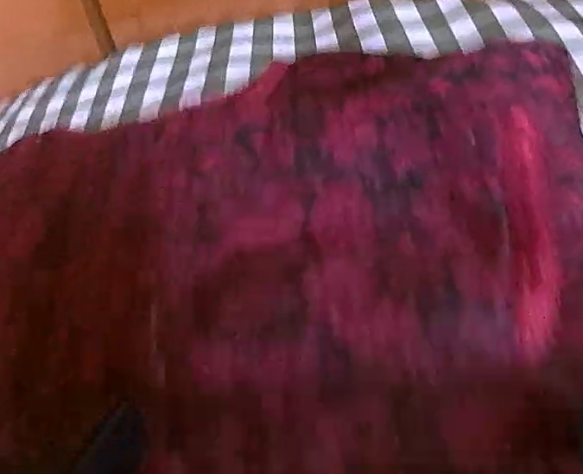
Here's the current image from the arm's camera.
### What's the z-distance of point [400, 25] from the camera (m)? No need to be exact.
0.32 m.

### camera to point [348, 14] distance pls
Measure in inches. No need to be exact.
14 in.

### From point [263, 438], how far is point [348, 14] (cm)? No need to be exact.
30 cm.

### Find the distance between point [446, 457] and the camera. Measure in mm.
121 mm.

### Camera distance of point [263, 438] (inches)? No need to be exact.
5 in.

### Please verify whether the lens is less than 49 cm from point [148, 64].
Yes.

